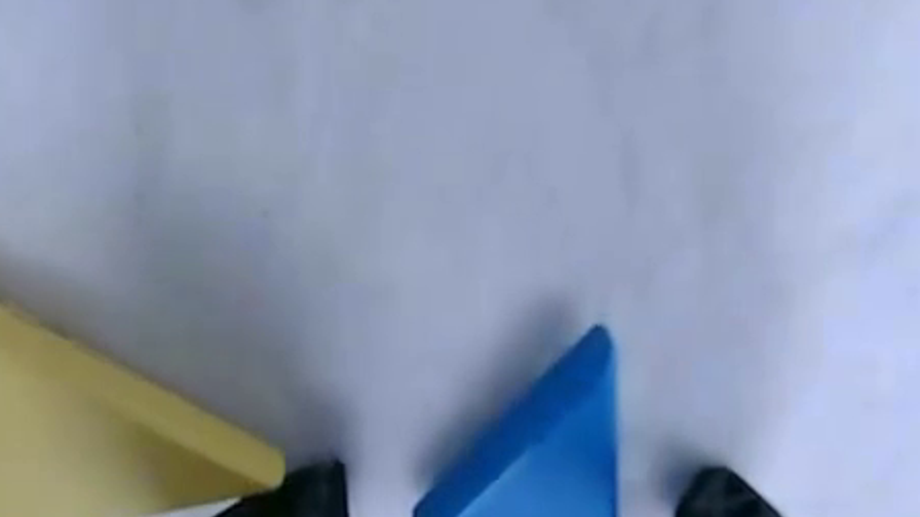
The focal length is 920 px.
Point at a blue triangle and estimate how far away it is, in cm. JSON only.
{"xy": [549, 509], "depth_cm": 12.6}
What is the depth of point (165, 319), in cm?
11.9
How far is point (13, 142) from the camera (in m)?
0.109
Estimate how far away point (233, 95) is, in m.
0.107
